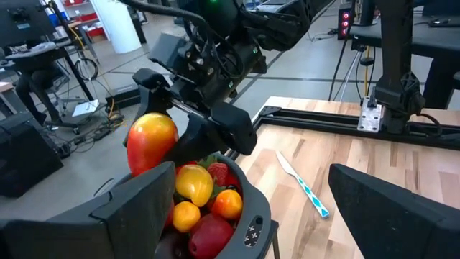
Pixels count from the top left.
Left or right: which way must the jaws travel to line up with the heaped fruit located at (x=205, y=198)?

Left.

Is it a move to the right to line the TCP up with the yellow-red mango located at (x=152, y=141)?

No.

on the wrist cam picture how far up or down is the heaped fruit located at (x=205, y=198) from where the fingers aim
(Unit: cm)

10.2 cm down.

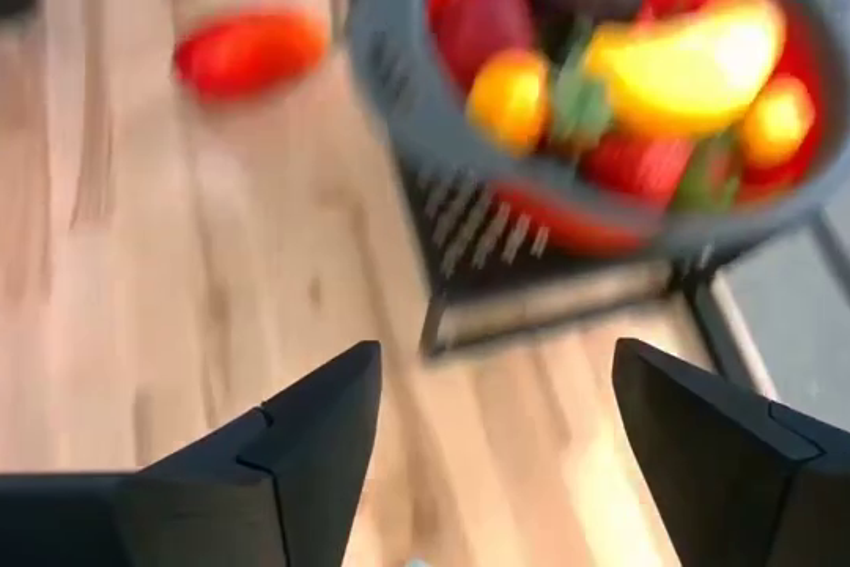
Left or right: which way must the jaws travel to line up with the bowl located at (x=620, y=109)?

Right.

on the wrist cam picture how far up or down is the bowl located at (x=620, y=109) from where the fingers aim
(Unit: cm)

4.9 cm up.

